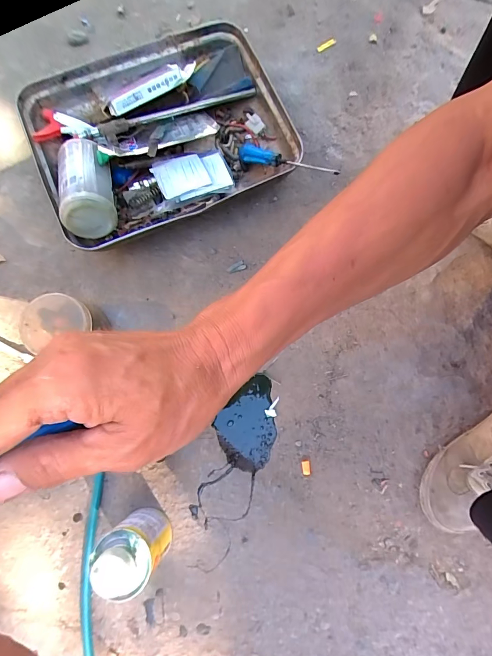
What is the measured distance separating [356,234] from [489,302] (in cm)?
40.1

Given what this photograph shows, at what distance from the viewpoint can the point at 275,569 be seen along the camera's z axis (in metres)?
0.433

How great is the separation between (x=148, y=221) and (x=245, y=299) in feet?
1.140

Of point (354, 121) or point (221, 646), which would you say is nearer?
point (221, 646)

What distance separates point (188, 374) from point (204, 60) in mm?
557

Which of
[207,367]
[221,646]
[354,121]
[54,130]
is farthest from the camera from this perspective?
[354,121]

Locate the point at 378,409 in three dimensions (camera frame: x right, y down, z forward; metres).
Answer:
(0.184, 0.113, 0.477)

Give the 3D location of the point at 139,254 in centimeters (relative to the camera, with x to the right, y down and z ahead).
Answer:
(-16.0, -11.1, 51.6)

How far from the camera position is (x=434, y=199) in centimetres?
22.0

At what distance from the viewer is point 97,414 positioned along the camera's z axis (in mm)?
160

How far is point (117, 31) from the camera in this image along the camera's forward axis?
55.7 cm

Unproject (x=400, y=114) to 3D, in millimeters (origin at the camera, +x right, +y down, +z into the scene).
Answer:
(251, -346, 557)

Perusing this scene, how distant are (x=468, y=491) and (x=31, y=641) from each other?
1.856 ft

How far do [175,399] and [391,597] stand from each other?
44.6 cm

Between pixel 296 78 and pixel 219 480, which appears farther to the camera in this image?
pixel 296 78

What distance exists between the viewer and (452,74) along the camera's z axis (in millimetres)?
567

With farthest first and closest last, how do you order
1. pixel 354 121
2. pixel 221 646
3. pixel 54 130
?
1. pixel 354 121
2. pixel 54 130
3. pixel 221 646

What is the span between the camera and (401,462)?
0.464m

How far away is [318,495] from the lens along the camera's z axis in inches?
18.06

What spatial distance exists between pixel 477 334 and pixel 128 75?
63.4cm

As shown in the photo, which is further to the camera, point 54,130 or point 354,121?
point 354,121

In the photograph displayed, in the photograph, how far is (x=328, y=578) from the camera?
0.431m

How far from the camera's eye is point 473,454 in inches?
16.68
